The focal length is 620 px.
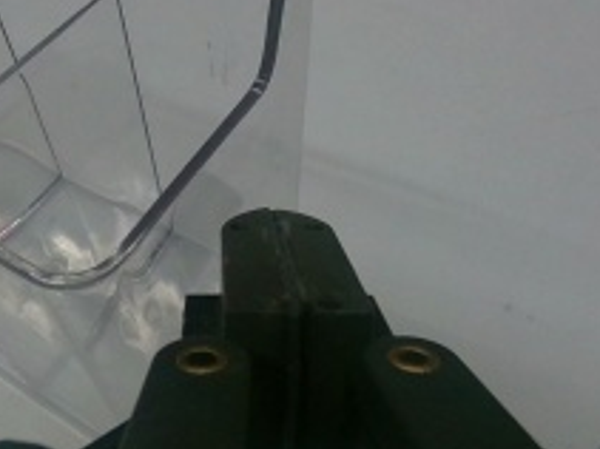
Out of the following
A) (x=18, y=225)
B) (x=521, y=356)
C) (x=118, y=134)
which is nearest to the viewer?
(x=521, y=356)

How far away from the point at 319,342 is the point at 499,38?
196 millimetres

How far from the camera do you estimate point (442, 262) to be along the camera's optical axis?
0.179 meters

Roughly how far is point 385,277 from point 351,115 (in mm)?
66

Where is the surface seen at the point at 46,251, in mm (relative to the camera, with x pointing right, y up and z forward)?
(-76, -8, 178)

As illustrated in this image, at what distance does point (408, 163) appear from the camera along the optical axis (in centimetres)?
20.1

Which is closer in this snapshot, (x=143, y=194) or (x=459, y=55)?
(x=143, y=194)

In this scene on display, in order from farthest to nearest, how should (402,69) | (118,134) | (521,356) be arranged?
1. (402,69)
2. (118,134)
3. (521,356)

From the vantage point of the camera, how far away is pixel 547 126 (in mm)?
212

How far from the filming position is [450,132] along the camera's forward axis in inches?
8.27

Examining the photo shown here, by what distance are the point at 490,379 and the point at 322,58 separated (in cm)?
13.0

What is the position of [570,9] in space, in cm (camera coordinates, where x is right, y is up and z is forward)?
(10.2, 8.2, 25.1)

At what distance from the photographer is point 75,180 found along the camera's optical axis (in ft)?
0.639

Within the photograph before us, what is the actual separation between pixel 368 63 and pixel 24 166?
128mm

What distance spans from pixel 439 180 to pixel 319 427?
13.0cm

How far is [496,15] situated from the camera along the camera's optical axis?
0.815ft

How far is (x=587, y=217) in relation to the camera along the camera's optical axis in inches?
7.49

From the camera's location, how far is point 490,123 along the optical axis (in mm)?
213

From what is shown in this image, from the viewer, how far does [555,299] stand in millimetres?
173

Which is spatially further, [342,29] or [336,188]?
[342,29]

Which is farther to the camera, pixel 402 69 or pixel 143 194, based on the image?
pixel 402 69

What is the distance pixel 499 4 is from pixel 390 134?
8.6 cm

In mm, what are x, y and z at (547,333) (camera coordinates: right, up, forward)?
(62, -28, 167)
